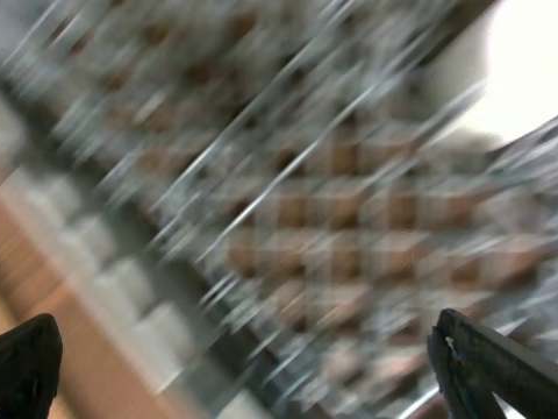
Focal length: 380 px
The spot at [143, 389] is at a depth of 31 cm.
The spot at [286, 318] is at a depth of 29 cm.
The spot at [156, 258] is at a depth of 31 cm.
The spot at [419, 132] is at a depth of 27 cm.
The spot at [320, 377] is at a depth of 28 cm.
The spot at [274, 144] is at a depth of 29 cm.
